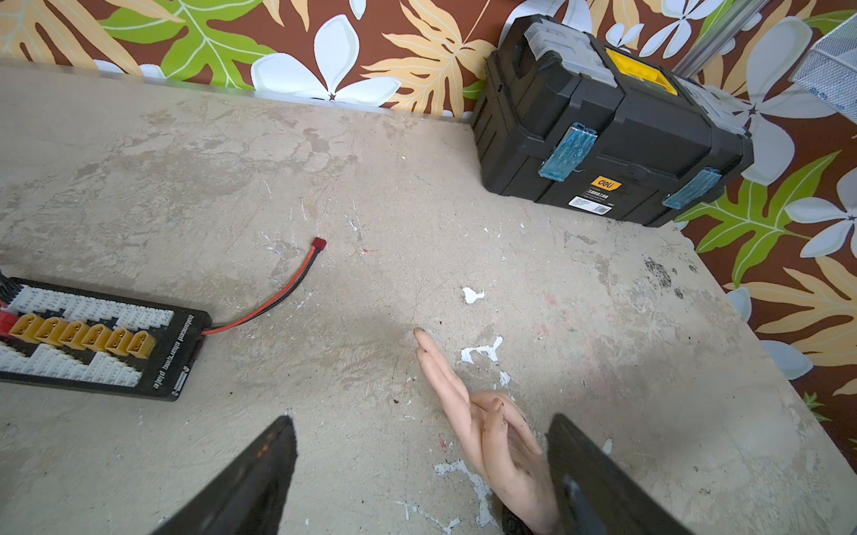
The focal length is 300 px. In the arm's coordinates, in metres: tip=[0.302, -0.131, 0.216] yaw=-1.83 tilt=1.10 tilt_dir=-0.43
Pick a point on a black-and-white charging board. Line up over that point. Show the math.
Black-and-white charging board: pixel (93, 343)
Where the gripper would land: (349, 465)
Error right in the image ≈ -0.202 m
Error up in the image ≈ 0.071 m
Image right, in the arm's axes = (cos(yaw), sin(yaw)) = (cos(-1.83), sin(-1.83)) = (-0.256, -0.967)
Image up, in the arm's axes = (-sin(yaw), cos(yaw)) = (0.967, -0.256)
Move = error right × image right + error up × image up = -0.202 × (-0.256, -0.967) + 0.071 × (0.967, -0.256) = (0.120, 0.177) m
Goal = tip + move = (0.302, -0.131) + (0.120, 0.177) = (0.422, 0.046) m
Distance to move = √(0.120² + 0.177²) = 0.214 m
Already lined up (within 0.02 m)? 0.214 ≥ 0.02, so no
